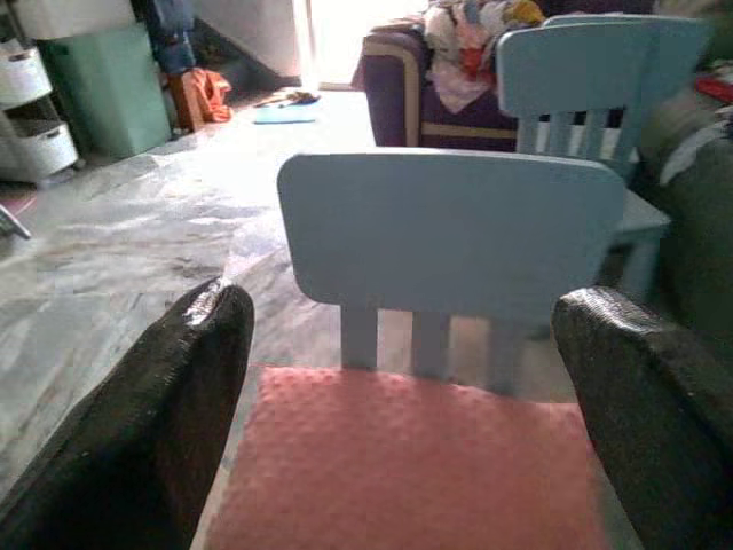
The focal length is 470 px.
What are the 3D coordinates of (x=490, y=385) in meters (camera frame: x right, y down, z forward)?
(0.155, 0.150, 0.591)

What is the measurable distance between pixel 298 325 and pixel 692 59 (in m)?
1.15

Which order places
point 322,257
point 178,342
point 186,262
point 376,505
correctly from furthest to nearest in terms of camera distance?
point 186,262, point 322,257, point 376,505, point 178,342

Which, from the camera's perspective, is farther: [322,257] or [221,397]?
[322,257]

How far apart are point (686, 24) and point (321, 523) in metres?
1.26

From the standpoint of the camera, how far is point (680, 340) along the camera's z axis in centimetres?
7.3

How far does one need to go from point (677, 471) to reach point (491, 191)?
447 mm

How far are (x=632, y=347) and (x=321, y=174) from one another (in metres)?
0.47

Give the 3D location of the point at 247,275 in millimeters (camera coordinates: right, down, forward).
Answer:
(-366, 27, 1420)

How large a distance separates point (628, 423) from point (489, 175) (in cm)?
43.5

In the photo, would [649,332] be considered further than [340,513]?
No

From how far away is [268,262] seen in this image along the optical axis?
1.47 metres

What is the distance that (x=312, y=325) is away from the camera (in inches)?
48.43

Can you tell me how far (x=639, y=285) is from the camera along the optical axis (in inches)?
44.43

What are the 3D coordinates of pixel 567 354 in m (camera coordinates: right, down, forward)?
(0.042, 0.019, 0.099)

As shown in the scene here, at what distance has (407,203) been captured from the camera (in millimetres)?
513

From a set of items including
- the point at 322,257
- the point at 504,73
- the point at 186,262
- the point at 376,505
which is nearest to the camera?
the point at 376,505

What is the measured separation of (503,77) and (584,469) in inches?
33.83

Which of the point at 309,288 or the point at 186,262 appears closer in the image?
the point at 309,288

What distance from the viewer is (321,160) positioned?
1.684ft

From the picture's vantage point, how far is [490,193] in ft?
1.62

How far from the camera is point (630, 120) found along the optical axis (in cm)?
122.2

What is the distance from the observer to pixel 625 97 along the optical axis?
1.15 metres
